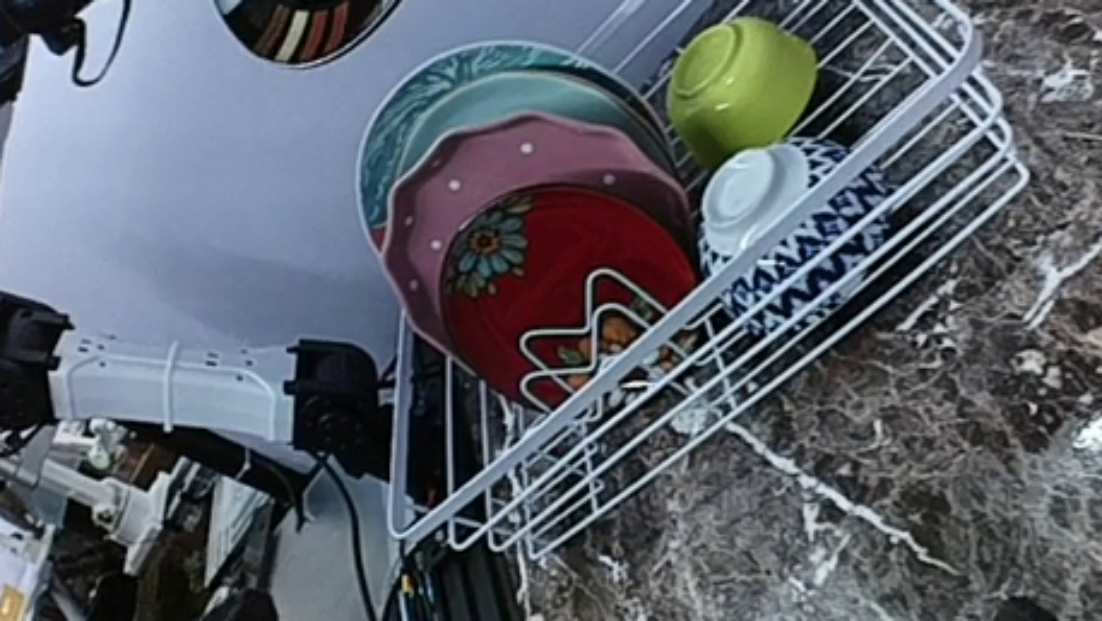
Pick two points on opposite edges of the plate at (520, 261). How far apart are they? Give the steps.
Actual size ≈ 9.0 cm
Opposite edges: (506, 197), (584, 327)
Size in pixels = √((584 - 506)² + (327 - 197)²) = 152 px
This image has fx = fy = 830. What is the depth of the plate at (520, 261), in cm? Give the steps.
Distance from the camera = focal length × actual size / size in pixels = 830 × 9.0 / 152 = 49.1 cm
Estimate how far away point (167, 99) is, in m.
0.668
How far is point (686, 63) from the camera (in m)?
0.549
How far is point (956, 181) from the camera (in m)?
0.419
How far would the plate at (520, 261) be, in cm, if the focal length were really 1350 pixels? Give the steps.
Distance from the camera = focal length × actual size / size in pixels = 1350 × 9.0 / 152 = 79.9 cm
